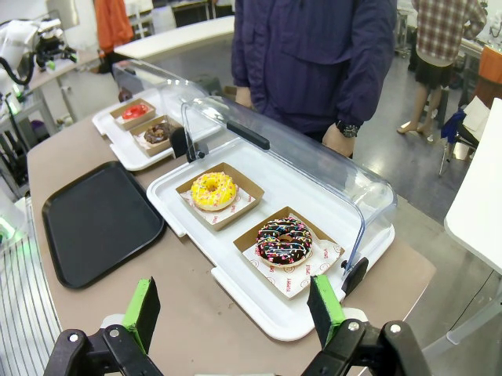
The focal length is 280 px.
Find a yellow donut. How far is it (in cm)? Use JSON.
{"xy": [215, 189], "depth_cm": 57.4}
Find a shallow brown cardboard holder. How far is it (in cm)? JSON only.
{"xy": [245, 183], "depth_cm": 59.5}
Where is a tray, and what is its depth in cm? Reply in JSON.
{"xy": [100, 219], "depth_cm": 57.6}
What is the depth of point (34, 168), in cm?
75.3
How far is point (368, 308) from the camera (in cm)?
39.9
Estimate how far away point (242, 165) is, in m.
0.67
